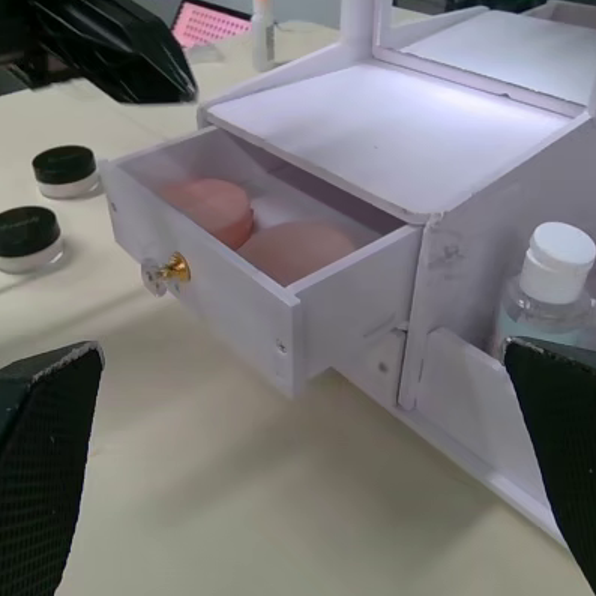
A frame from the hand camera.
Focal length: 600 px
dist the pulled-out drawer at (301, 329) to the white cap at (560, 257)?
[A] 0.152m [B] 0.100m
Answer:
[B]
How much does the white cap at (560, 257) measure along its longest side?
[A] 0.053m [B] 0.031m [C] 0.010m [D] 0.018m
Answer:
[B]
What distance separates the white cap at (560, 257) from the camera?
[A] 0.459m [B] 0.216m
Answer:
[B]
